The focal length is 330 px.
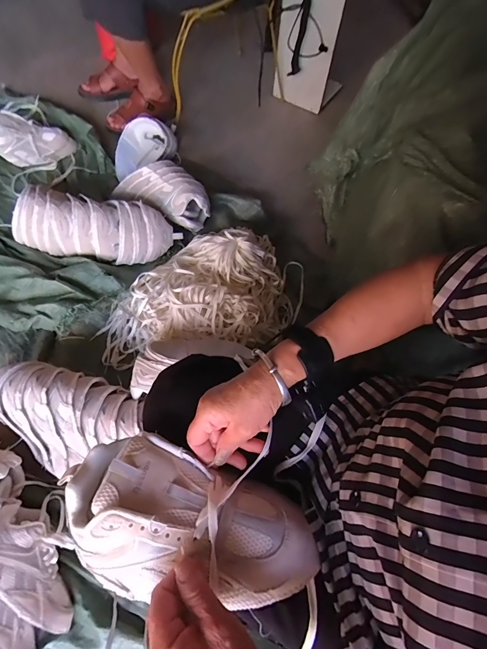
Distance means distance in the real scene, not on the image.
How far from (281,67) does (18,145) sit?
103.9cm

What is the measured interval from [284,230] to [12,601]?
1.075m

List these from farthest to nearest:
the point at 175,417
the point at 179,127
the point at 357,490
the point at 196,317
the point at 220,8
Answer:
the point at 179,127
the point at 220,8
the point at 196,317
the point at 175,417
the point at 357,490

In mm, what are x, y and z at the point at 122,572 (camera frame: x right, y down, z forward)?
(-112, 230, 303)

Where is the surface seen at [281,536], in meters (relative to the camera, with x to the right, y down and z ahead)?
(0.036, 0.203, 0.312)

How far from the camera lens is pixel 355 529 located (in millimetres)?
290

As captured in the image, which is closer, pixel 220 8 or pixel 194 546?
pixel 194 546

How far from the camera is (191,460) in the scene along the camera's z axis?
0.340m

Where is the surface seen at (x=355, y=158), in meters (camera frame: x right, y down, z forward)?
(0.244, -0.361, 0.710)

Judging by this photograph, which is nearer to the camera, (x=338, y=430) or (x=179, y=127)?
(x=338, y=430)

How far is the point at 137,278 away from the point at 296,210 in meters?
0.786

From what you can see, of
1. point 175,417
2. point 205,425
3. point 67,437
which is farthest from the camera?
point 67,437

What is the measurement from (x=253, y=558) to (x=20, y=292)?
31.77 inches

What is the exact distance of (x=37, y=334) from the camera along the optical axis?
2.772 feet

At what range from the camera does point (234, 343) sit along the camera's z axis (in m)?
0.784

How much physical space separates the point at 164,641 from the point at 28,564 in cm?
48.2

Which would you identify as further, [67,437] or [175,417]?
[67,437]

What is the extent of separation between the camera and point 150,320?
0.799m

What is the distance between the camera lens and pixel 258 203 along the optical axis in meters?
1.032

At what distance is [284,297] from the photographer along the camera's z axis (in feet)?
2.991

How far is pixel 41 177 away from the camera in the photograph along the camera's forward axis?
1.089m

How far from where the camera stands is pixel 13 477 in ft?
2.147

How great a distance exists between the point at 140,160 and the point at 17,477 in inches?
38.56
